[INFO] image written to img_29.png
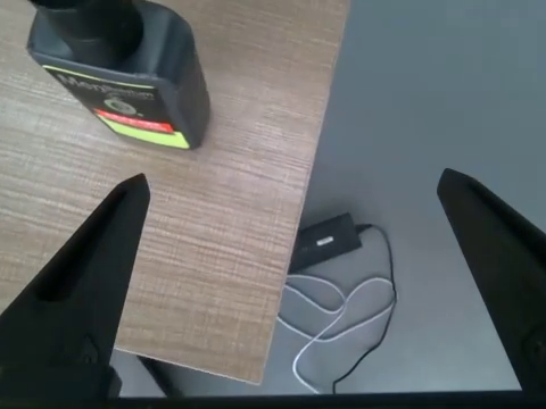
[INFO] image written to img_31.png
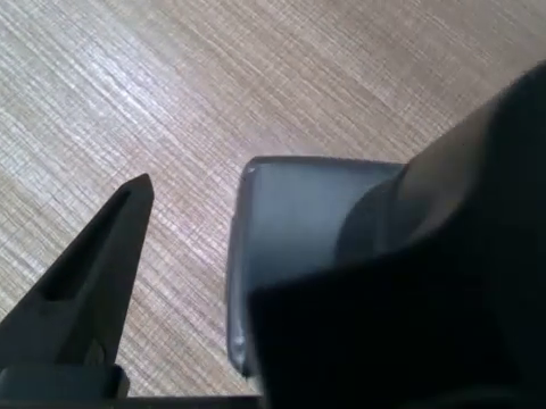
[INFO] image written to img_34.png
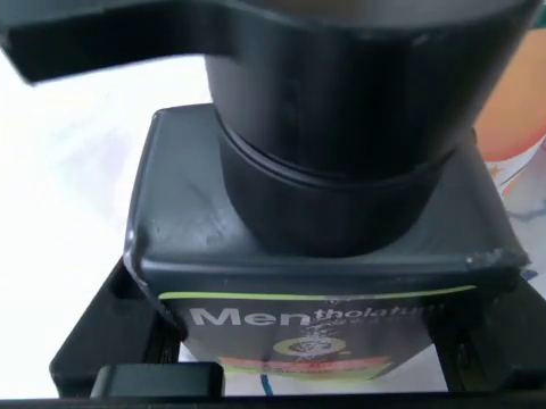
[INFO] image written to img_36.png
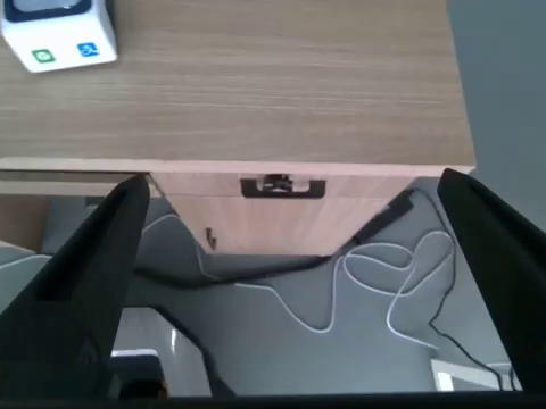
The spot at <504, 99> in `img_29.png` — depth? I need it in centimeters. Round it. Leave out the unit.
108
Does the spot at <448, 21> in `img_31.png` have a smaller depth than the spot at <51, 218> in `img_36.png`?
yep
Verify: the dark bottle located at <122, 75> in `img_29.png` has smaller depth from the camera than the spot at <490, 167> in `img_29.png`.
yep
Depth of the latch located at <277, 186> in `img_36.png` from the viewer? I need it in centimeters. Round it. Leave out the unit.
44
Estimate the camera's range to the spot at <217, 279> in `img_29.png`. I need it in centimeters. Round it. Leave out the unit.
23
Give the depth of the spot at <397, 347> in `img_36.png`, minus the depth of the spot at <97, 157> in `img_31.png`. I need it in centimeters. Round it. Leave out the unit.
91
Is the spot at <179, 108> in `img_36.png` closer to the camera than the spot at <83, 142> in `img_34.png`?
nope
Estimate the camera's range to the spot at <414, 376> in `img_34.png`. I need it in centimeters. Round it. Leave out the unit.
14
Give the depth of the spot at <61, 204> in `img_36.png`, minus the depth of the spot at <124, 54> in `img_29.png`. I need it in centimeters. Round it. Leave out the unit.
91
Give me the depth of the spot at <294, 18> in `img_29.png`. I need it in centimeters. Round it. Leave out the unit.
27
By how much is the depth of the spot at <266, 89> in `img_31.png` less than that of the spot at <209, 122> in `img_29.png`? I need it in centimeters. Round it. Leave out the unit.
8
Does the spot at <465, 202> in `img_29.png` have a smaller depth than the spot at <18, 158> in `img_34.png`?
yep
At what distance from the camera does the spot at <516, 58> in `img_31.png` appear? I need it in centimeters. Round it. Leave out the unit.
19
